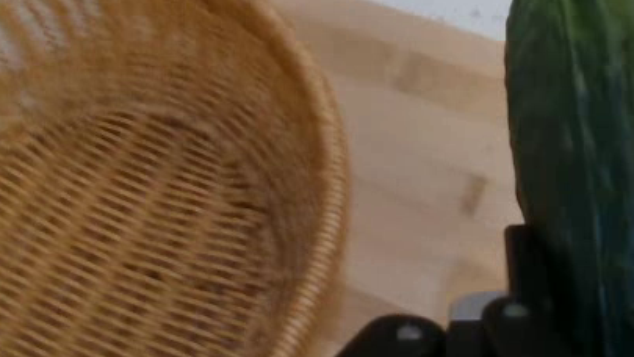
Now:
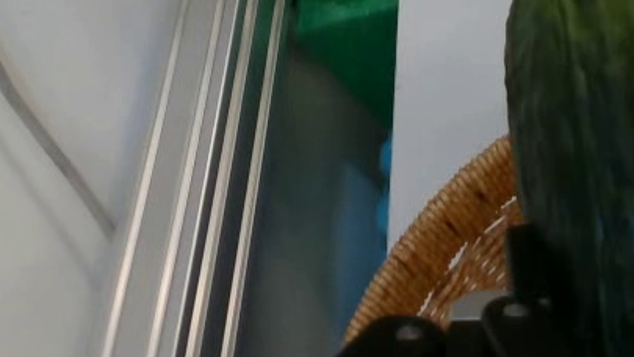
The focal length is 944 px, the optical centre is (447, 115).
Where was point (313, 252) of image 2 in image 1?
out of view
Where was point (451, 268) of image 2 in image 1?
out of view
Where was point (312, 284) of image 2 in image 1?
out of view
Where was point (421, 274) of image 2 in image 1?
out of view
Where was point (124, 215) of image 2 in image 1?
out of view
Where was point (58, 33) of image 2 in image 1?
out of view
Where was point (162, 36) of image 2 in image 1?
out of view
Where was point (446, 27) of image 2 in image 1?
out of view
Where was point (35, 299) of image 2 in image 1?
out of view
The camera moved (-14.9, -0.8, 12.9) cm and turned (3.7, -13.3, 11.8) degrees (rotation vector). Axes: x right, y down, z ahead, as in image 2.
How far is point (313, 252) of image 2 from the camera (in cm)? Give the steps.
Match in image 1: out of view, so can't triangulate
Depth ≈ 69.4 cm
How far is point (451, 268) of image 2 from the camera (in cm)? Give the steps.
Match in image 1: out of view, so can't triangulate
Depth ≈ 33.8 cm
